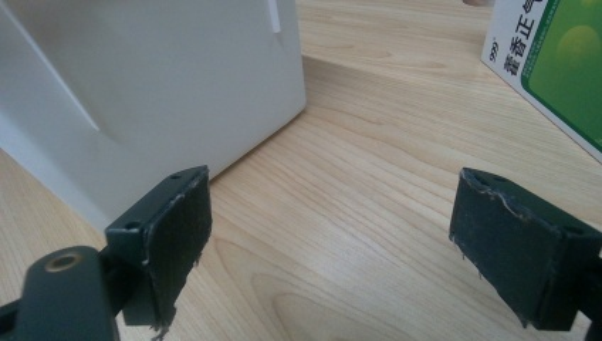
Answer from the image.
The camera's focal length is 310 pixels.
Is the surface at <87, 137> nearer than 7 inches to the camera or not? Yes
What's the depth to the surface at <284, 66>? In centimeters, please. Around 18.9 centimeters
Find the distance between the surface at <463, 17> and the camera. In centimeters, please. Around 31.8 centimeters
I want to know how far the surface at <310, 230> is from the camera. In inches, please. Around 6.1 inches
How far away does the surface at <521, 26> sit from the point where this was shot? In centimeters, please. Around 19.8 centimeters
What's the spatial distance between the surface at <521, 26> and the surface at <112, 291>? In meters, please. Around 0.255 meters
